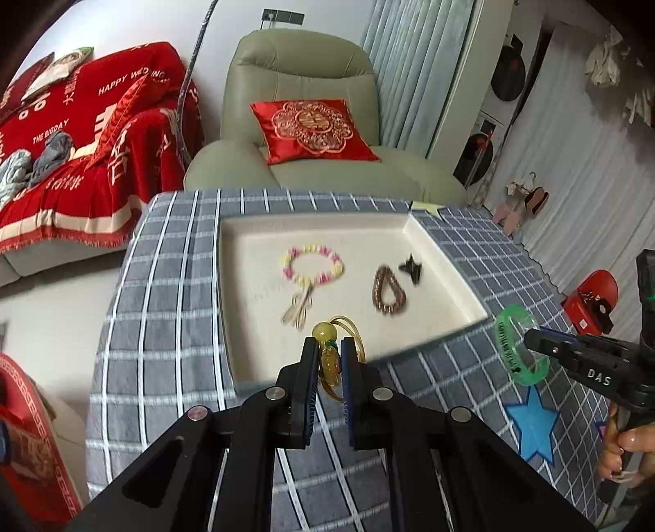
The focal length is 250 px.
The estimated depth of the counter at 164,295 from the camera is 22.5 centimetres.
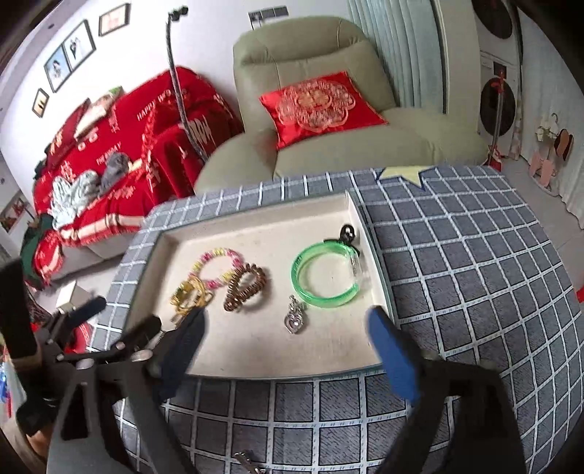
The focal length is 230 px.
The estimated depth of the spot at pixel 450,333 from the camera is 15.9 centimetres.
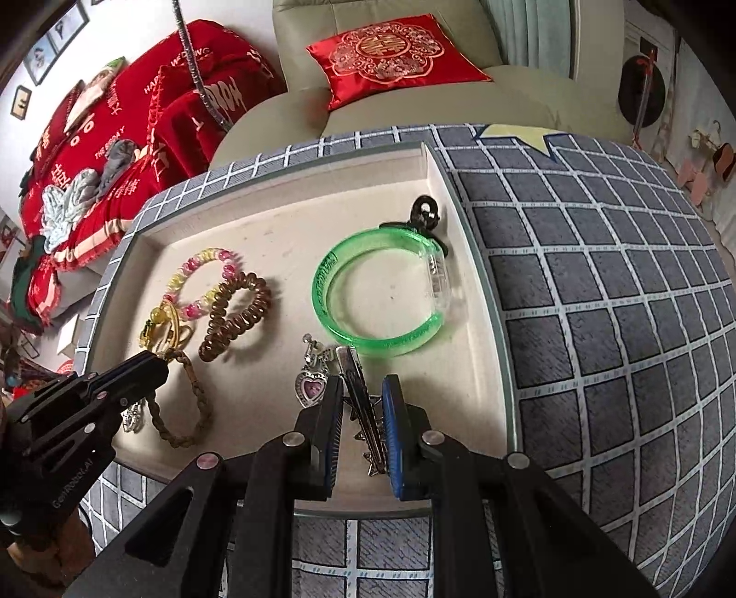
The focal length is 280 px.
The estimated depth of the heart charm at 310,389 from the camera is 13.6 centimetres.
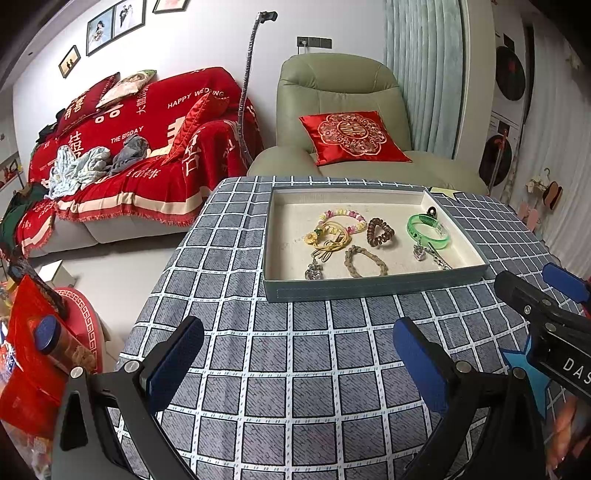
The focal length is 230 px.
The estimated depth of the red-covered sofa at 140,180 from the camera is 83.1 centimetres.
